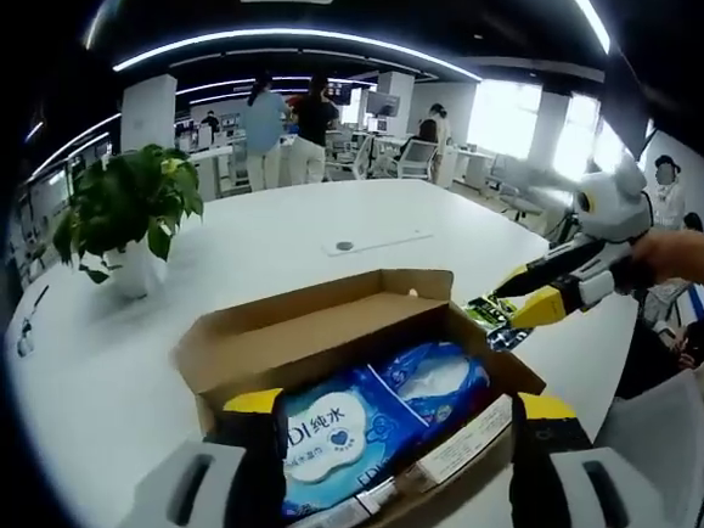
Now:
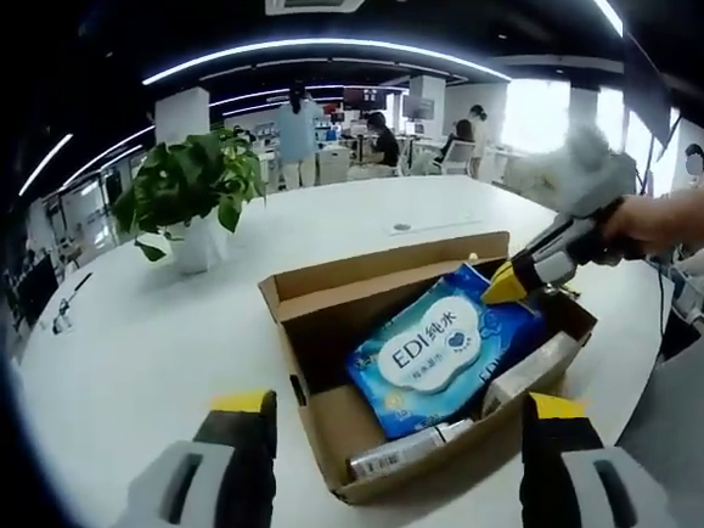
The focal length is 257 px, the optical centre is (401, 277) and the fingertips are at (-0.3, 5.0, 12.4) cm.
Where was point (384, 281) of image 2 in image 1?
[313, 324]
